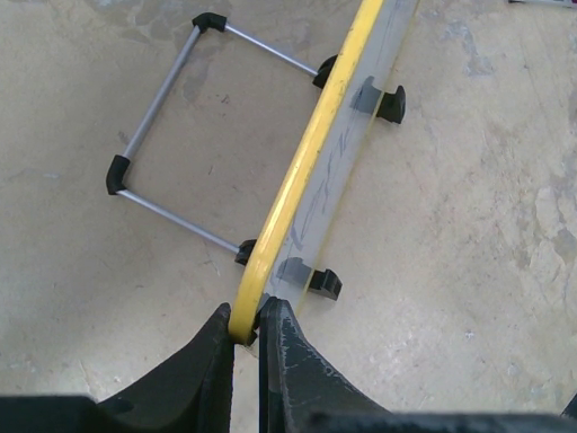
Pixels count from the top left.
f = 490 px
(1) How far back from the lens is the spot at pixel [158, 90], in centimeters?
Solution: 34.2 centimeters
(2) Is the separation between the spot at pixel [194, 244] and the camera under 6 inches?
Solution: no
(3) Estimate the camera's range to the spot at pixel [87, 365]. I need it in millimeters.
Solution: 293 millimeters
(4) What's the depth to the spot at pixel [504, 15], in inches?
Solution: 17.3 inches
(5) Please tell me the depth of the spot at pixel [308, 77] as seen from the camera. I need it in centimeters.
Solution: 37.6 centimeters
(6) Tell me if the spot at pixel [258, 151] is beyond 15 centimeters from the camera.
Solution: yes
